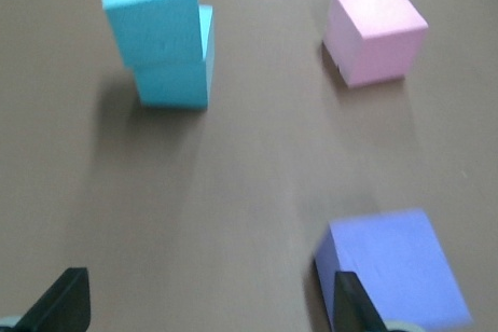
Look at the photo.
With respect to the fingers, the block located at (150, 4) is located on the left.
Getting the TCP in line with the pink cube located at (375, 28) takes 0.120 meters right and 0.119 meters up.
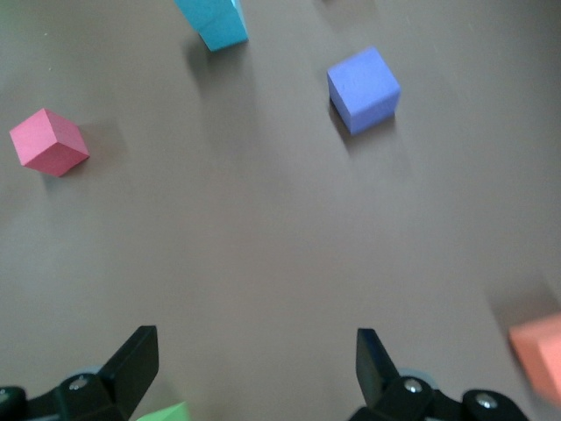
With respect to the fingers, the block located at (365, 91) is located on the right.
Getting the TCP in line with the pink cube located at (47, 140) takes 0.300 meters left and 0.121 meters up.
